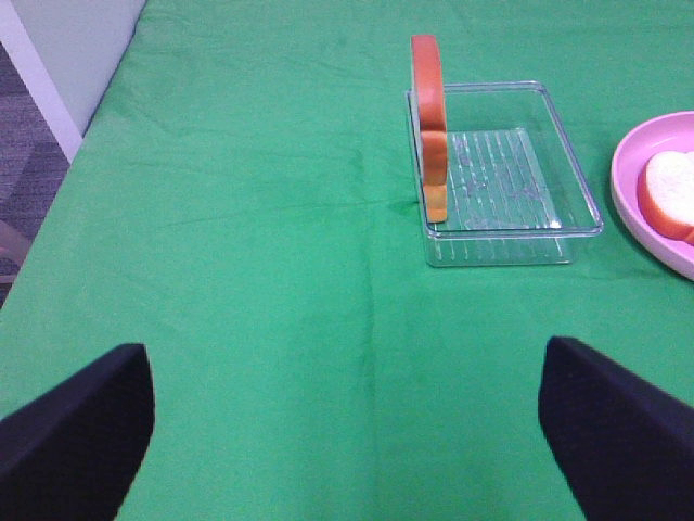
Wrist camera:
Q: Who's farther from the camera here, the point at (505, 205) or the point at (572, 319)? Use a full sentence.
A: Of the pair the point at (505, 205) and the point at (572, 319), the one farther out is the point at (505, 205).
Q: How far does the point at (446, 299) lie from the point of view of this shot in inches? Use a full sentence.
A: The depth of the point at (446, 299) is 16.7 inches.
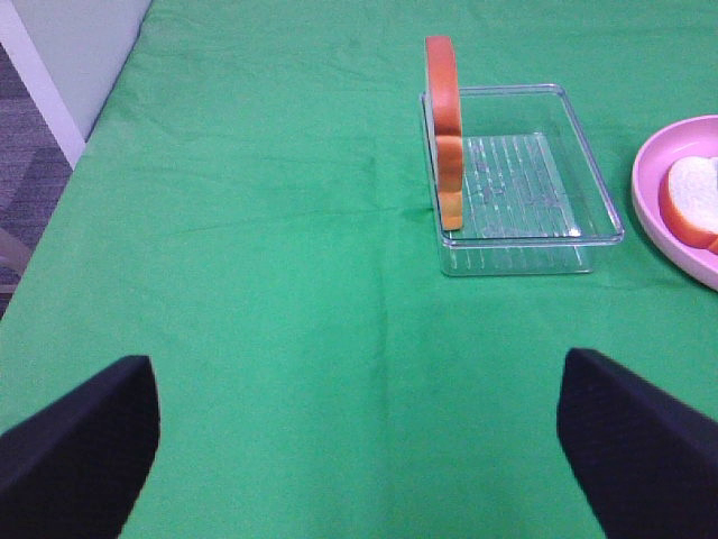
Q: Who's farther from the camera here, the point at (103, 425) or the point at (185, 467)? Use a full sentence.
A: Of the pair the point at (103, 425) and the point at (185, 467), the one farther out is the point at (185, 467).
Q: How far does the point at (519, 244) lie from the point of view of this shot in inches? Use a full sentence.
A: The depth of the point at (519, 244) is 16.2 inches.
